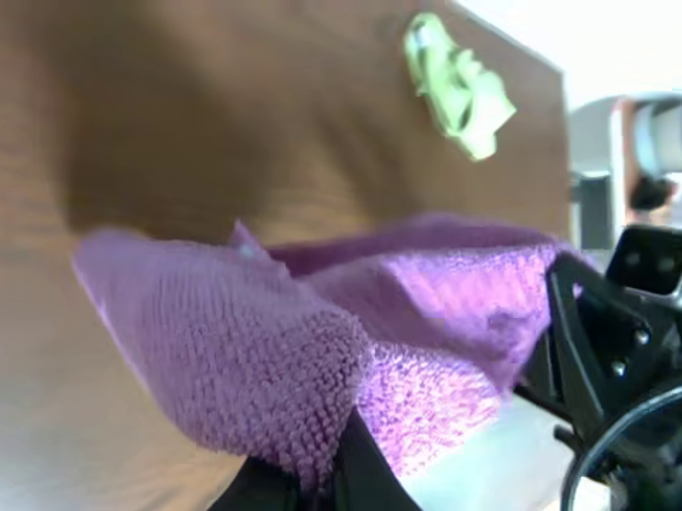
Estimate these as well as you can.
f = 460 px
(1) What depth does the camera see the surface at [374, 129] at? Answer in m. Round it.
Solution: 0.53 m
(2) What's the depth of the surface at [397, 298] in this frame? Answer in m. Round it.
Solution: 0.21 m
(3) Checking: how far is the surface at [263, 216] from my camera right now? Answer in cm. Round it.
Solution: 42 cm
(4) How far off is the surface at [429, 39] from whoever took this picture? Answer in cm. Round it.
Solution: 57 cm
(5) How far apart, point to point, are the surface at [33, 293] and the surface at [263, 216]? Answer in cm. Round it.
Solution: 19 cm
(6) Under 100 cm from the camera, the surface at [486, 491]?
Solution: yes
